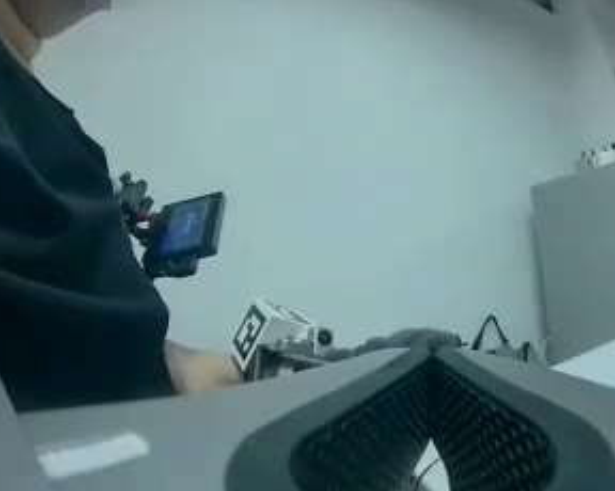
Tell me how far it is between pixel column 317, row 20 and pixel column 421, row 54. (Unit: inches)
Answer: 17
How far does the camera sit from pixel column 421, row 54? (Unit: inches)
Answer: 42
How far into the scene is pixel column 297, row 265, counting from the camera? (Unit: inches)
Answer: 38
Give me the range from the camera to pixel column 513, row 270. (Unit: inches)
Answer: 40
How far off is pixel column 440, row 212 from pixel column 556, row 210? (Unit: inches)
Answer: 15
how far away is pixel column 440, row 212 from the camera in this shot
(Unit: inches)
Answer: 40
